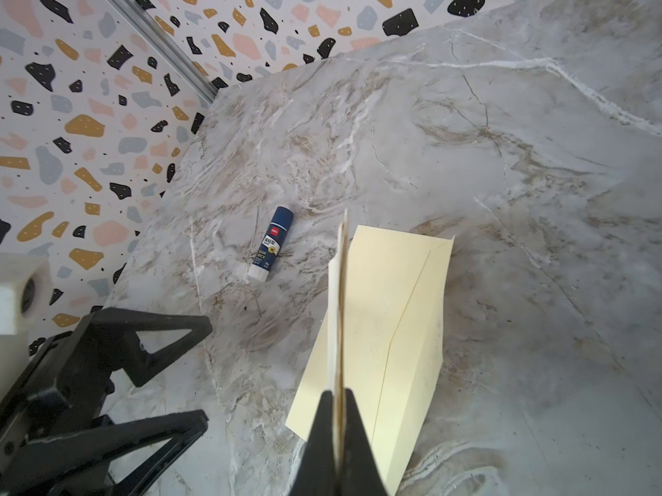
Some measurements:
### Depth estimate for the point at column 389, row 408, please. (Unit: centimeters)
That's 24.6 centimeters.

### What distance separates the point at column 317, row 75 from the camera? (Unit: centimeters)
Around 52.1 centimeters.

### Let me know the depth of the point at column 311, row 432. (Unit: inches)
Around 2.9 inches.

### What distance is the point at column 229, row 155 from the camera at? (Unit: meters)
Somewhere near 0.567 meters.

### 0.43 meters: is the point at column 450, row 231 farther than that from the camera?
no

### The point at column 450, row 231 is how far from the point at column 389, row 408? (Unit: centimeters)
Roughly 16.9 centimeters.

